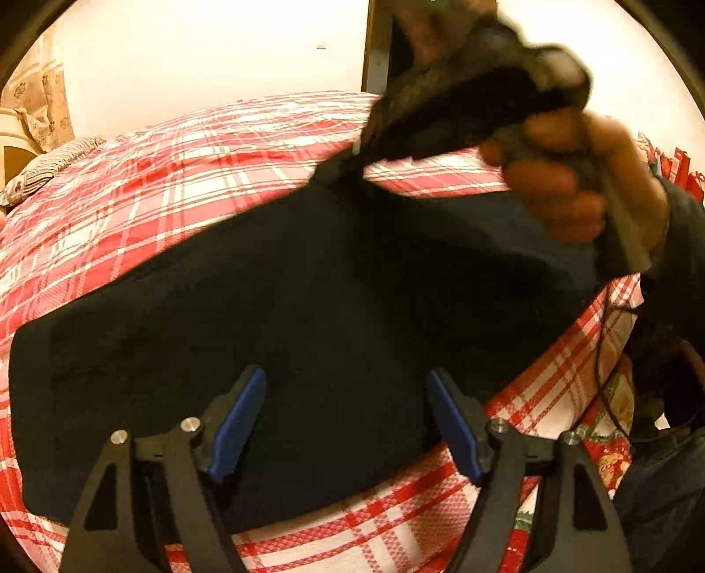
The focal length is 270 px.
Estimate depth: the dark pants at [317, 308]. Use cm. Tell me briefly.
Estimated at 13.2cm.
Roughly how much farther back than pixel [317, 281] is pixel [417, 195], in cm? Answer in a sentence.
Depth difference is 10.8cm.
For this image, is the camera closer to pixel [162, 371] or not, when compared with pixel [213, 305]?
yes
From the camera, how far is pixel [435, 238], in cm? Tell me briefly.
About 17.9cm.
